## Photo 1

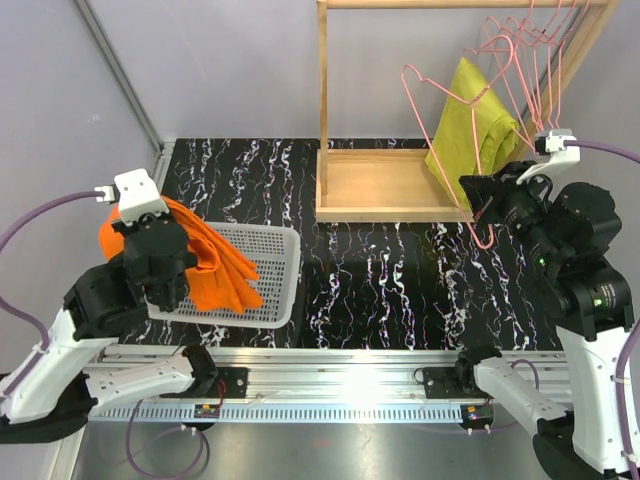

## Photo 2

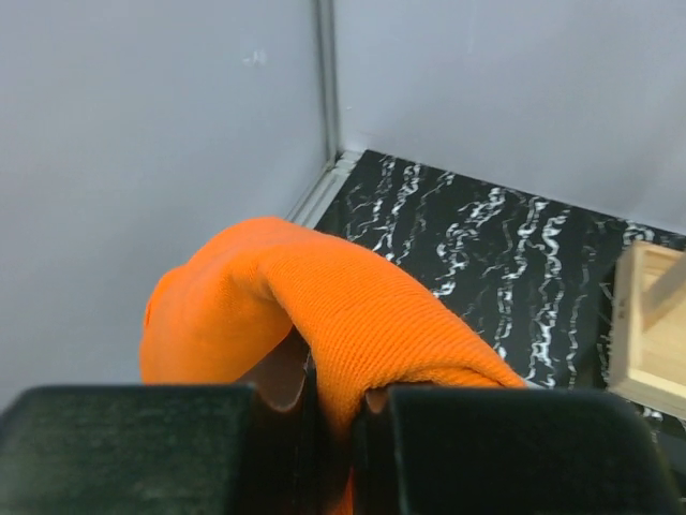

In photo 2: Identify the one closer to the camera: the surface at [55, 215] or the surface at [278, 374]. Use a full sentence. Comparing how far the surface at [55, 215] and the surface at [278, 374] are from the camera, the nearer is the surface at [278, 374].
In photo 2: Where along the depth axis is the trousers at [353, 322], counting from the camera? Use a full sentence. In camera coordinates, the trousers at [353, 322] have a depth of 81 millimeters.
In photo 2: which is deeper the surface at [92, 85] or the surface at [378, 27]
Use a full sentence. Of the surface at [92, 85] and the surface at [378, 27], the one sitting further away is the surface at [378, 27].
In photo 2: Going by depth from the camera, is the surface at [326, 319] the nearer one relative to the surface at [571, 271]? yes
